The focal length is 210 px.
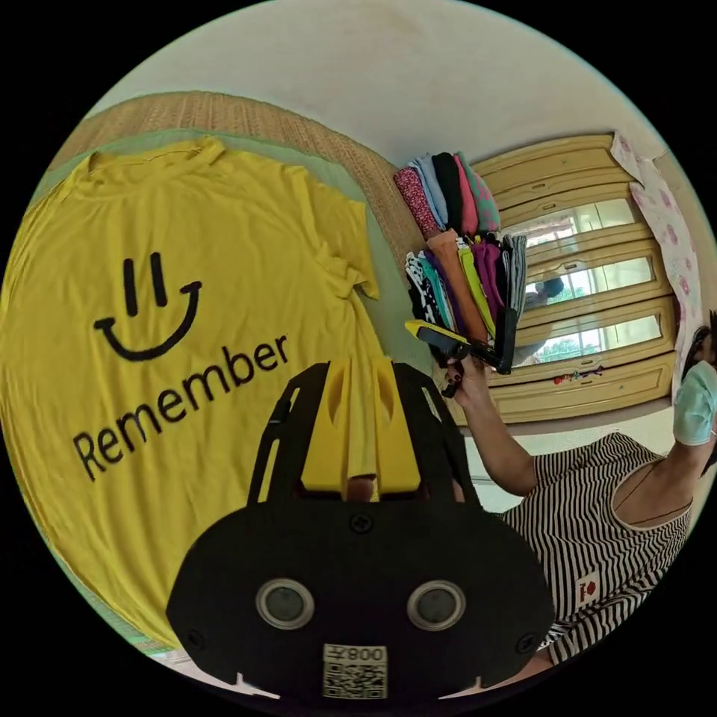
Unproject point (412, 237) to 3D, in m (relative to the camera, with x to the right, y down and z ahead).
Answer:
(0.198, -0.487, 0.710)

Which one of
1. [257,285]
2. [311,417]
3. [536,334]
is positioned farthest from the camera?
[536,334]

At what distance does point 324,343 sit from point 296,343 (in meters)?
0.049

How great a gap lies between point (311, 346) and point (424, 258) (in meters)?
0.487

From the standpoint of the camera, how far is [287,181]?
30.5 cm

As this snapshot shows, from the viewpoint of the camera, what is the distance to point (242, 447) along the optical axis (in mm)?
212

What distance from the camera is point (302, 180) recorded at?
12.88 inches

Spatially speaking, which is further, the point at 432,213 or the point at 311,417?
the point at 432,213

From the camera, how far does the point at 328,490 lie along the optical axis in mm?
61

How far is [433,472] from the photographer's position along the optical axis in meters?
0.064

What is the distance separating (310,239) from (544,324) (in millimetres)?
1428

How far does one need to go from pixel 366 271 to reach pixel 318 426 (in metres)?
0.433

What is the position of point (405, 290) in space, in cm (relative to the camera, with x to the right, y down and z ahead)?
(12.7, -20.7, 56.9)

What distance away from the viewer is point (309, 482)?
0.061 m

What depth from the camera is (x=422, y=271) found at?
1.951ft

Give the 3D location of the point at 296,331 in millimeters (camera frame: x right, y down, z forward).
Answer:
(-95, -46, 295)

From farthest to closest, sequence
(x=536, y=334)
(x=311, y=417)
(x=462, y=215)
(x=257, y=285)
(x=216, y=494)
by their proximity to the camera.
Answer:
(x=536, y=334)
(x=462, y=215)
(x=257, y=285)
(x=216, y=494)
(x=311, y=417)

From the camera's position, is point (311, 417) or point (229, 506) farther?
point (229, 506)

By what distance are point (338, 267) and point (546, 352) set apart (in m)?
1.443

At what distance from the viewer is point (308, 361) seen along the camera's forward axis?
0.302 m

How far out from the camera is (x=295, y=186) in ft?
1.045

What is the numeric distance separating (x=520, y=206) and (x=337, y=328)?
4.731 ft

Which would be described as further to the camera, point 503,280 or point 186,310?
point 503,280
